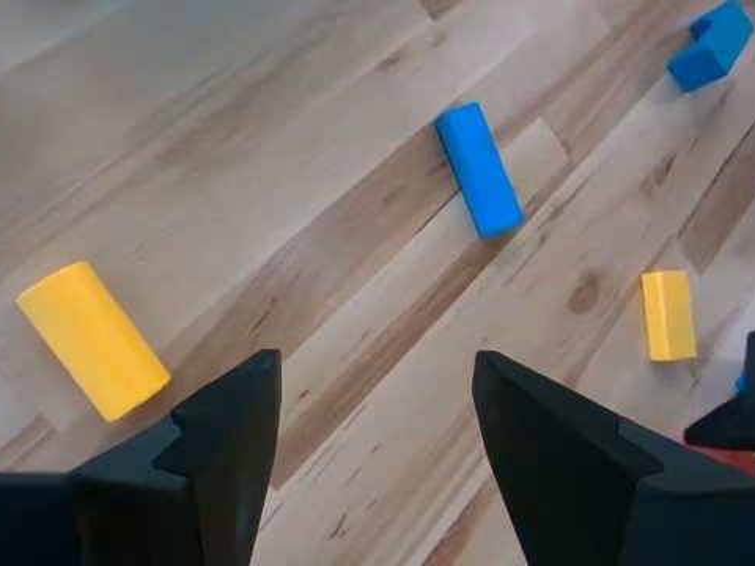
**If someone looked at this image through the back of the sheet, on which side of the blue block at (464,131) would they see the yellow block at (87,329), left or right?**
Right

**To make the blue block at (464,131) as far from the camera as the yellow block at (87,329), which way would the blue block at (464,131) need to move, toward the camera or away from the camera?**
Toward the camera

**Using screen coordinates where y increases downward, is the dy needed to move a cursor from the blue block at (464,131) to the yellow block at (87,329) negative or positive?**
Positive

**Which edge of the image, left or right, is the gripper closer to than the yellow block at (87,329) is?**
Right

